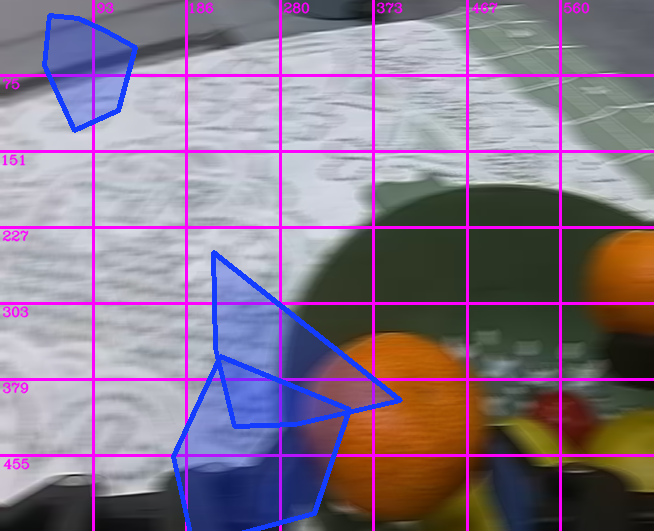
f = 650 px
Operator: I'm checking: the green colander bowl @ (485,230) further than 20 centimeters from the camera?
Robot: yes
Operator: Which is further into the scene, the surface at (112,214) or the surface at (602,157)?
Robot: the surface at (602,157)
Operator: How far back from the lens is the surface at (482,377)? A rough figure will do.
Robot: 29 centimeters
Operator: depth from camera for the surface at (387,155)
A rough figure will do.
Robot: 40 centimeters
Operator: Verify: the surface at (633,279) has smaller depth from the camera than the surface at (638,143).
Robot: yes
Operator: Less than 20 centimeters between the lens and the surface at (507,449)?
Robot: yes
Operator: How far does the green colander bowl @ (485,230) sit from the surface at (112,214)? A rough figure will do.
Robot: 21 centimeters
